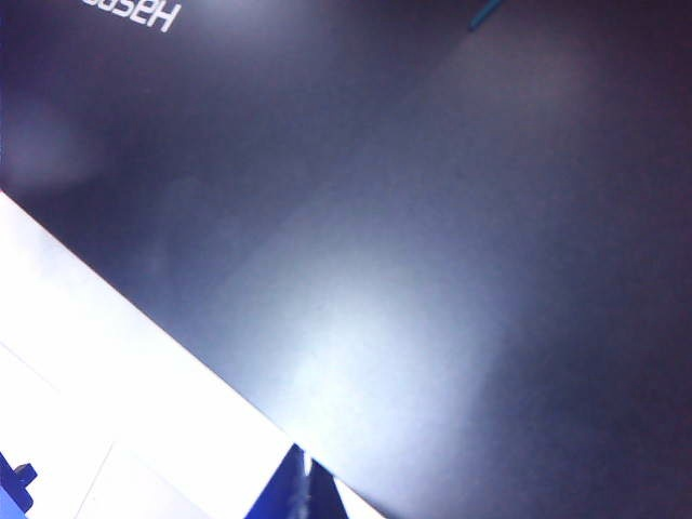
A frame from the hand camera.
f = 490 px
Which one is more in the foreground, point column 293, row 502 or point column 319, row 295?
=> point column 293, row 502
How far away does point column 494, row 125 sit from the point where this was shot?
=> about 0.115 m
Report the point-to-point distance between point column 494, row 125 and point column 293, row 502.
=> about 0.089 m
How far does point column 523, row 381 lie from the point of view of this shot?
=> about 0.098 m
